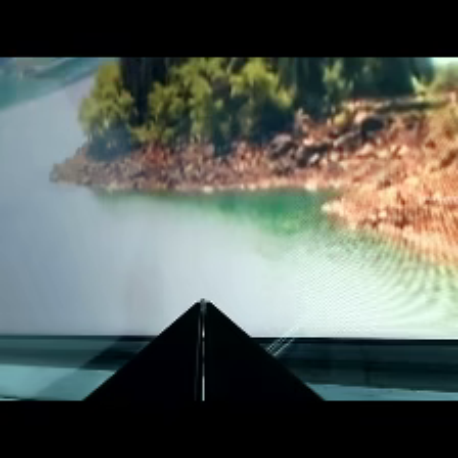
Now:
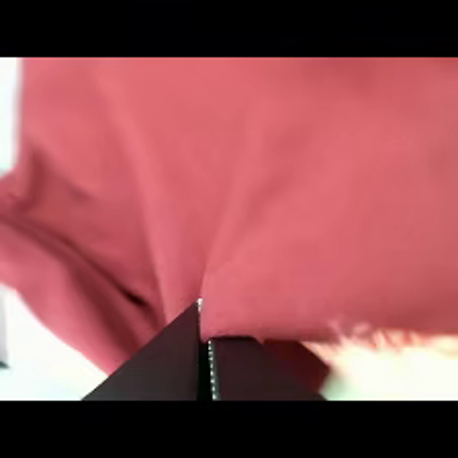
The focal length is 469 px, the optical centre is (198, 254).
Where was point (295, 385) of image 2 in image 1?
on the gripper
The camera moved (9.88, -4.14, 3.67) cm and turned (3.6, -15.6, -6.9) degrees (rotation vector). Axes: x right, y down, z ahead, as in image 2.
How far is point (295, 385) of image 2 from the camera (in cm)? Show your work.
Match in image 1: it moves with the camera, so can't triangulate
Depth by eye: about 12.9 cm
